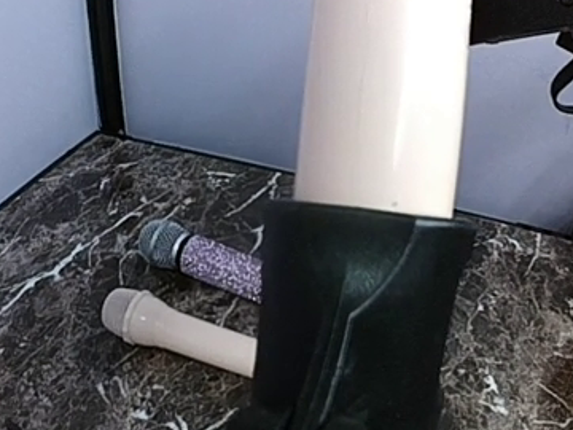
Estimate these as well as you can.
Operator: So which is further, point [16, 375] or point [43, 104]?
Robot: Point [43, 104]
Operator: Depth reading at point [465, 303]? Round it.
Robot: Around 21 inches
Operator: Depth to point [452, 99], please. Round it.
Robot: Around 4 inches
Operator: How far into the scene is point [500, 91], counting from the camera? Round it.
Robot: Around 25 inches
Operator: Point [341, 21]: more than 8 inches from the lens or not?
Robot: No
